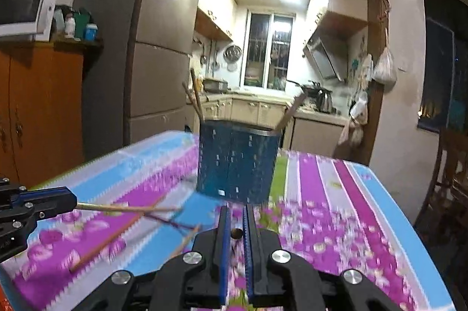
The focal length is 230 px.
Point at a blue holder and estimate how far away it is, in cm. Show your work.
Location: (238, 154)
Endpoints: (199, 155), (274, 168)
Size in pixels = √((274 − 199)² + (168 − 155)²) = 76 px
Actual size ≈ 13.9 cm
Depth = focal length × actual size / size in pixels = 230 × 13.9 / 76 = 42.1 cm
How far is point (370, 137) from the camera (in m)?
1.431
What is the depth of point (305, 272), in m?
0.069
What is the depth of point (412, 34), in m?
1.121
